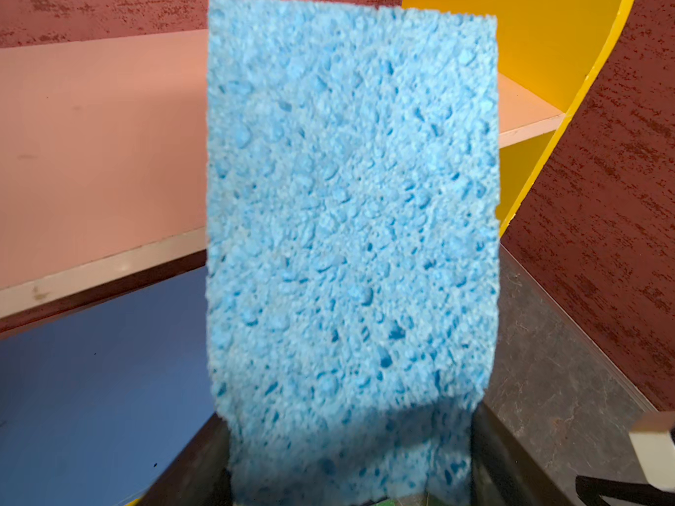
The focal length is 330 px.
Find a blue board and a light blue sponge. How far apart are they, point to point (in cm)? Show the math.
Blue board: at (86, 400), depth: about 32.6 cm
Light blue sponge: at (353, 121), depth: about 8.3 cm
Difference in the image plane: about 31.9 cm
Depth difference = 32.6 - 8.3 = 24.3 cm
Total distance = sqrt(difference in the image plane^2 + depth difference^2) = sqrt(31.9^2 + 24.3^2) = 40.1 cm
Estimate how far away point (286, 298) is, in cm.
8.0
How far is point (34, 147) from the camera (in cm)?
15.8
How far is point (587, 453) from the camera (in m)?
0.461
